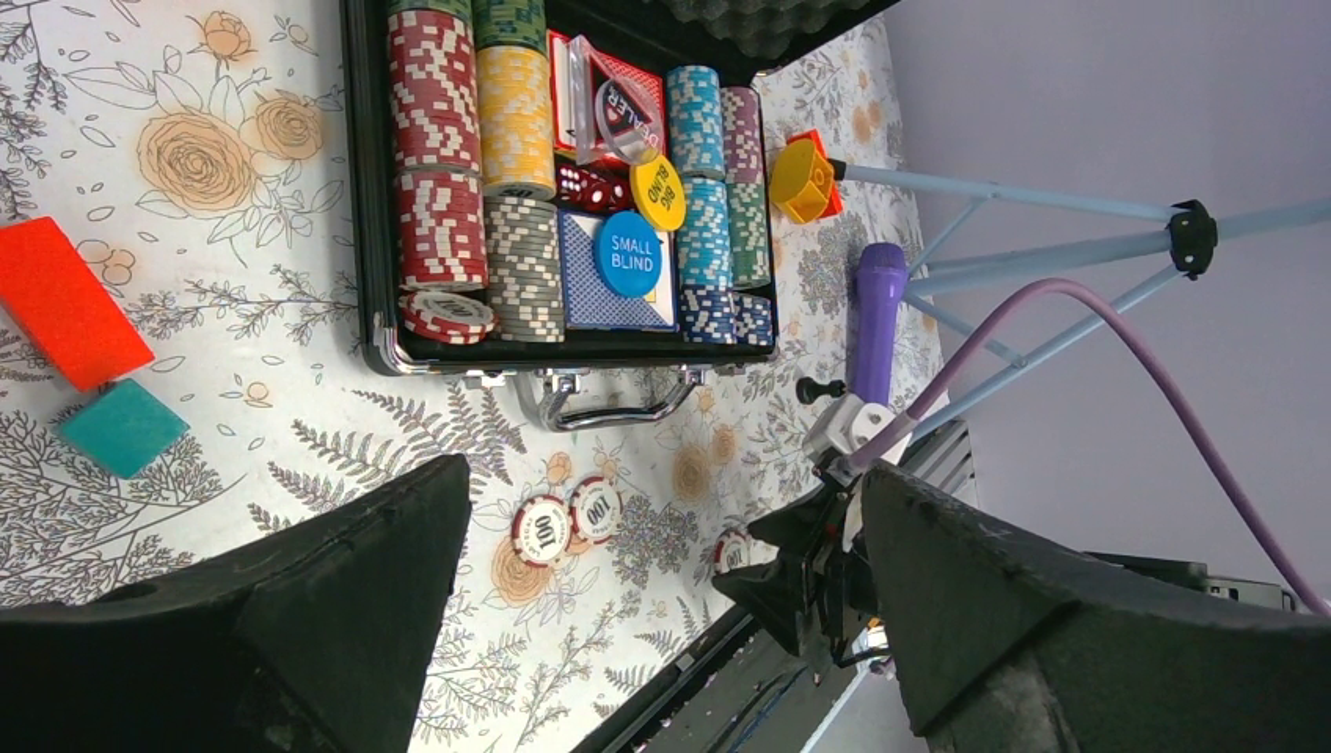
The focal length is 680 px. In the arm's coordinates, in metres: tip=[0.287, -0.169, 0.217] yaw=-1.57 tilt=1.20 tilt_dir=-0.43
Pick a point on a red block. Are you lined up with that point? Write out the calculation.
Red block: pixel (57, 301)
Going straight down, the gripper lands at: (307, 469)
Error right in the image: about -0.088 m
Error up in the image: about 0.054 m
Image right, in the arm's axes = (cos(yaw), sin(yaw)) = (cos(-1.57), sin(-1.57)) = (0.001, -1.000)
Image up, in the arm's axes = (-sin(yaw), cos(yaw)) = (1.000, 0.001)
Move = error right * image right + error up * image up = -0.088 * (0.001, -1.000) + 0.054 * (1.000, 0.001) = (0.054, 0.088) m
Target = tip + move = (0.287, -0.169) + (0.054, 0.088) = (0.341, -0.081) m
Distance to move = sqrt(0.054^2 + 0.088^2) = 0.103 m
Lined up (within 0.02 m)? 0.103 >= 0.02, so no
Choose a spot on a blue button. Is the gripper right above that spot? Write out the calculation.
Blue button: pixel (625, 239)
Going straight down, the gripper lands at: (307, 469)
Error right in the image: about 0.150 m
Error up in the image: about 0.133 m
Image right, in the arm's axes = (cos(yaw), sin(yaw)) = (cos(-1.57), sin(-1.57)) = (0.001, -1.000)
Image up, in the arm's axes = (-sin(yaw), cos(yaw)) = (1.000, 0.001)
Move = error right * image right + error up * image up = 0.150 * (0.001, -1.000) + 0.133 * (1.000, 0.001) = (0.133, -0.150) m
Target = tip + move = (0.287, -0.169) + (0.133, -0.150) = (0.420, -0.319) m
Distance to move = sqrt(0.133^2 + (-0.150)^2) = 0.200 m
Lined up (within 0.02 m)? 0.200 >= 0.02, so no
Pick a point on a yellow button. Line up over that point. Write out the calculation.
Yellow button: pixel (653, 179)
Going straight down, the gripper lands at: (307, 469)
Error right in the image: about 0.168 m
Error up in the image: about 0.174 m
Image right, in the arm's axes = (cos(yaw), sin(yaw)) = (cos(-1.57), sin(-1.57)) = (0.001, -1.000)
Image up, in the arm's axes = (-sin(yaw), cos(yaw)) = (1.000, 0.001)
Move = error right * image right + error up * image up = 0.168 * (0.001, -1.000) + 0.174 * (1.000, 0.001) = (0.174, -0.168) m
Target = tip + move = (0.287, -0.169) + (0.174, -0.168) = (0.461, -0.337) m
Distance to move = sqrt(0.174^2 + (-0.168)^2) = 0.242 m
Lined up to begin with (within 0.02 m)? 0.242 >= 0.02, so no
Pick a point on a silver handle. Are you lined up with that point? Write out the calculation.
Silver handle: pixel (561, 383)
Going straight down, the gripper lands at: (307, 469)
Error right in the image: about 0.110 m
Error up in the image: about 0.046 m
Image right, in the arm's axes = (cos(yaw), sin(yaw)) = (cos(-1.57), sin(-1.57)) = (0.001, -1.000)
Image up, in the arm's axes = (-sin(yaw), cos(yaw)) = (1.000, 0.001)
Move = error right * image right + error up * image up = 0.110 * (0.001, -1.000) + 0.046 * (1.000, 0.001) = (0.046, -0.110) m
Target = tip + move = (0.287, -0.169) + (0.046, -0.110) = (0.333, -0.279) m
Distance to move = sqrt(0.046^2 + (-0.110)^2) = 0.119 m
Lined up (within 0.02 m)? 0.119 >= 0.02, so no
